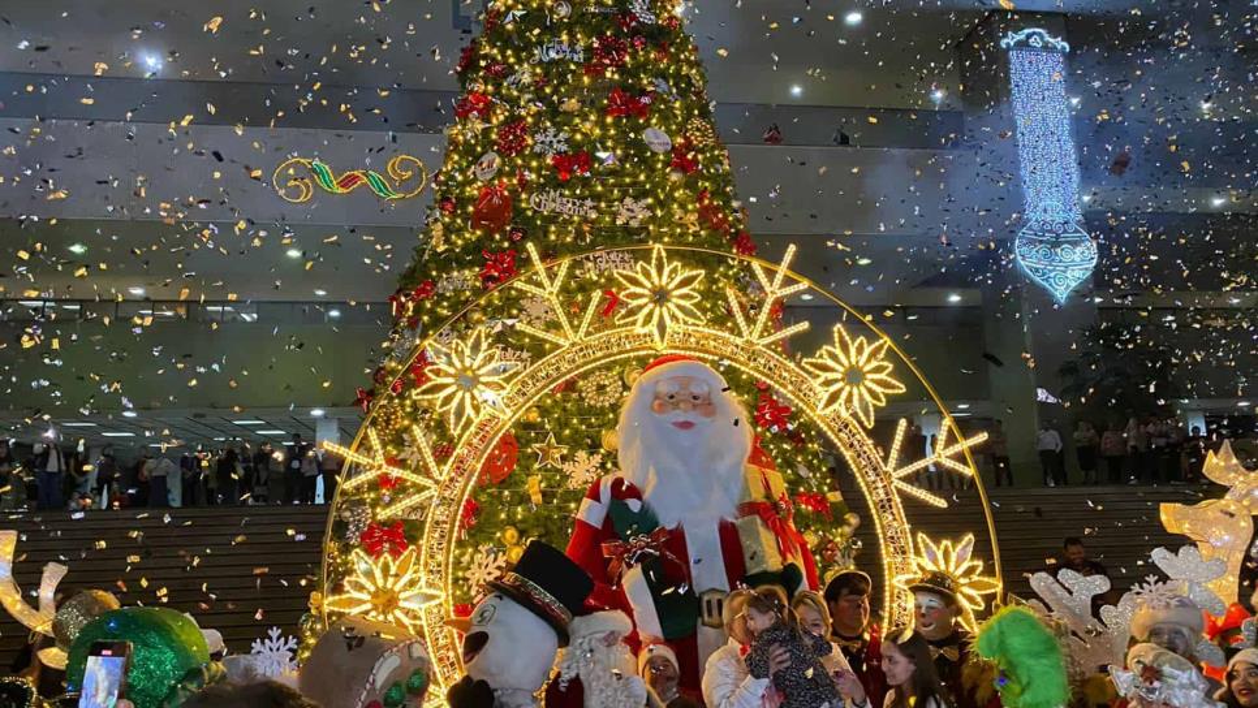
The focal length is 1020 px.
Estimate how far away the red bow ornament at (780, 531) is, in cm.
452.3
